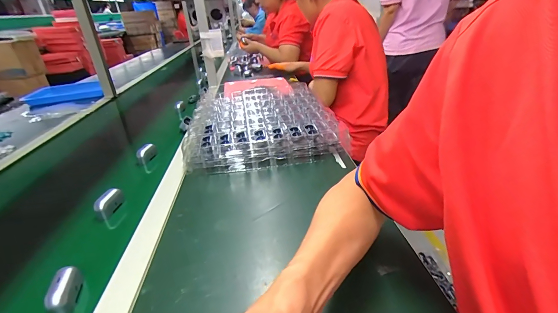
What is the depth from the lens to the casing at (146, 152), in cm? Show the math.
Opposite edges: (138, 160), (156, 146)
Real size across the view ≈ 5.3 cm
Apparent size = √((156 − 138)² + (160 − 146)²) = 23 px
Focal length ≈ 290 px
Depth = focal length × real size / apparent size = 290 × 5.3 / 23 = 66.8 cm
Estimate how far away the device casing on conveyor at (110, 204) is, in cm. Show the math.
Opposite edges: (121, 190), (97, 215)
Real size across the view ≈ 6.0 cm
Apparent size = √((121 − 97)² + (215 − 190)²) = 35 px
Depth = focal length × real size / apparent size = 290 × 6.0 / 35 = 49.7 cm
